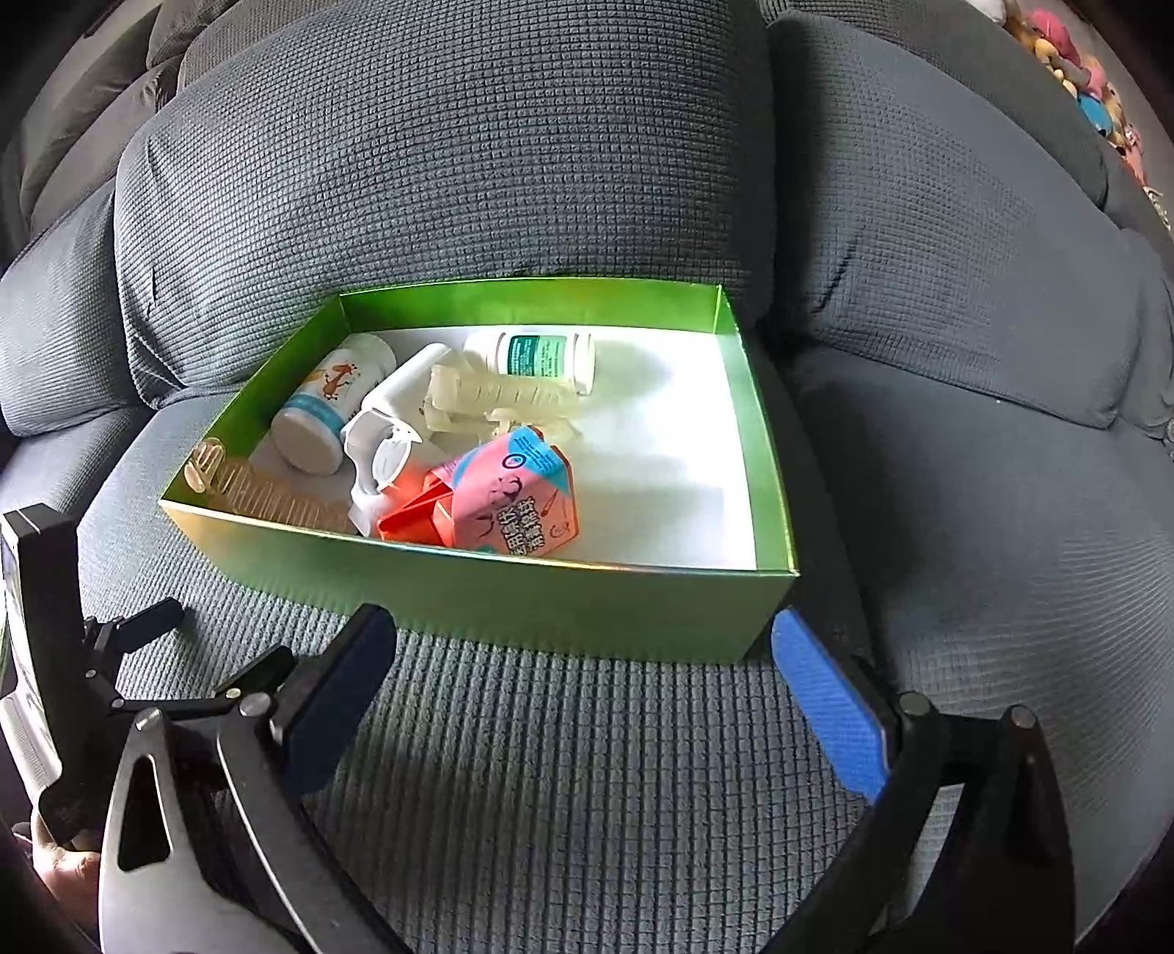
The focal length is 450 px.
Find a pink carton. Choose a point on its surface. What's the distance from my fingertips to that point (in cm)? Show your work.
Where the fingertips would meet: pixel (592, 602), depth ≈ 12.9 cm
Pink carton: pixel (511, 501), depth ≈ 17.3 cm
Ahead = object depth − fingertip depth = 17.3 − 12.9 = 4.4 cm
Right of the fingertips ≈ -3.1 cm
Down from the fingertips ≈ -2.8 cm
Total distance = √(ahead² + right² + down²) = √(4.4² + (-3.1)² + (-2.8)²) = 6.1 cm
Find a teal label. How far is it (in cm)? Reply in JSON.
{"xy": [536, 356], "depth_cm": 26.5}
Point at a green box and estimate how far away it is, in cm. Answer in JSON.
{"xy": [674, 614], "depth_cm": 13.8}
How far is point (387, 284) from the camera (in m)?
0.273
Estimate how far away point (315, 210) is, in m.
0.232
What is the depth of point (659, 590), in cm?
12.7
